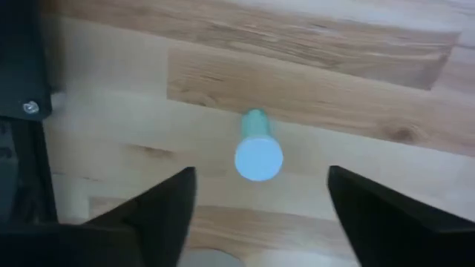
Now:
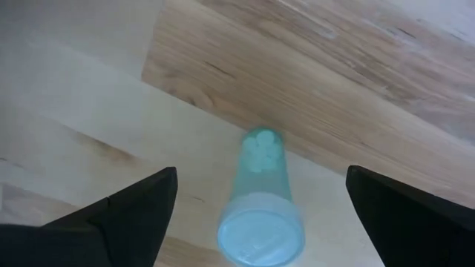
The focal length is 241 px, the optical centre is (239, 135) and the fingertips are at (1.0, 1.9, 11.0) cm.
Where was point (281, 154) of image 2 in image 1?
[267, 122]
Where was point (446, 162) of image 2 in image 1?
[376, 98]
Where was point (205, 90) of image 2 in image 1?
[208, 94]
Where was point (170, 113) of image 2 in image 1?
[189, 115]
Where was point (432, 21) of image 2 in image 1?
[332, 16]
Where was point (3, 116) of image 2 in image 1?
[80, 146]
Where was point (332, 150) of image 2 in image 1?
[300, 111]
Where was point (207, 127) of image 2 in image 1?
[215, 118]
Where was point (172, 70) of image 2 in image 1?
[184, 86]
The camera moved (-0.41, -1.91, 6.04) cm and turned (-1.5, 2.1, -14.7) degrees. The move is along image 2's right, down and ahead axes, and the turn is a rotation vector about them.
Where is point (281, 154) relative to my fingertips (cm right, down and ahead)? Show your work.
In image 1: (267, 122)
Lens distortion: small
Without the rotation = (267, 122) rotated by (1.5, -2.1, 14.7) degrees = (261, 122)
Parallax in y = 122 − 154 = -32 px
Pixels from centre = 122 − 135 = -13 px
Depth = (focal length × move down − pixels from centre × move ahead) / parallax = (241 × (-1.91) − (-13) × 6.04) / (-32) = (-460.31 − (-78.52)) / (-32) = -381.79 / (-32) = 11.9 cm
Right of the camera = (x − centre x) × depth / focal length = (281 − 239) × 11.9 / 241 = 2.1 cm
Down from the camera = (y − centre y) × depth / focal length = (154 − 135) × 11.9 / 241 = 0.9 cm
Offset = (right, down, depth) − fingertips = (2.1, 0.9, 11.9) − (1.0, 1.9, 11.0) = (1.1, -1.0, 0.9) cm
Between the fingers? maybe
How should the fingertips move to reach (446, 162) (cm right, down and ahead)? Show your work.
In image 1: (376, 98)
Lens distortion: small
Without the rotation = (376, 98) rotated by (1.5, -2.1, 14.7) degrees = (371, 127)
Parallax in x = 371 − 446 = -75 px
Pixels from centre = 371 − 239 = 132 px
Depth = (focal length × move right − pixels from centre × move ahead) / parallax = (241 × (-0.41) − 132 × 6.04) / (-75) = (-98.81 − 797.28) / (-75) = -896.09 / (-75) = 11.9 cm
Right of the camera ≈ 10.4 cm
Down from the camera ≈ 1.3 cm
Offset = (right, down, depth) − fingertips = (10.4, 1.3, 11.9) − (1.0, 1.9, 11.0) = (9.4, -0.6, 0.9) cm
Between the fingers? no
